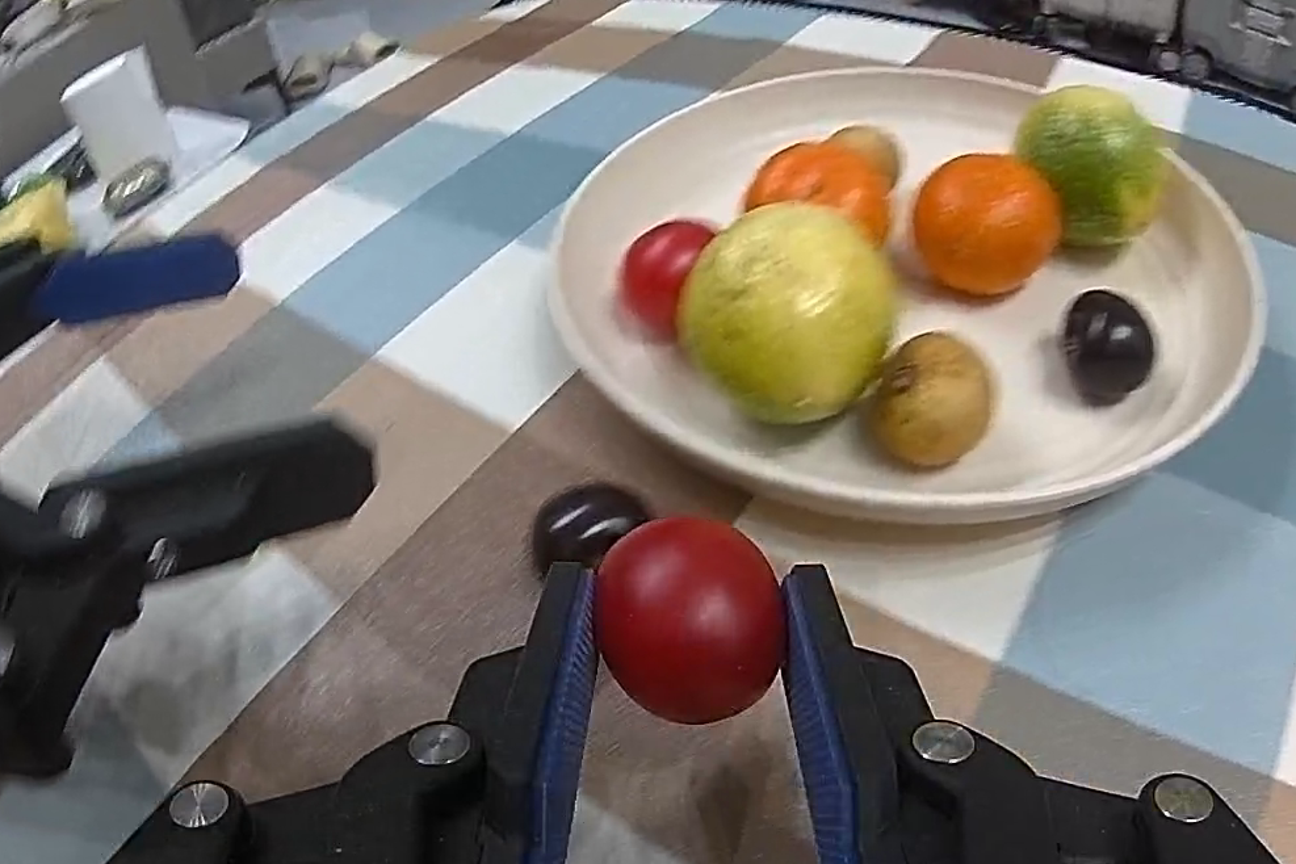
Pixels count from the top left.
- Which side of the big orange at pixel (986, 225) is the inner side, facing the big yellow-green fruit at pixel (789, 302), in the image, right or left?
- left
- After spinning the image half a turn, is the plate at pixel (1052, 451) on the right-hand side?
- no
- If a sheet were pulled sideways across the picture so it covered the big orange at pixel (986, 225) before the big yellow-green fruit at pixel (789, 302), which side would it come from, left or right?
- right
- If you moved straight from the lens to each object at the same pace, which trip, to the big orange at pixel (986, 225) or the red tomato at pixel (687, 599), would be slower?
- the big orange
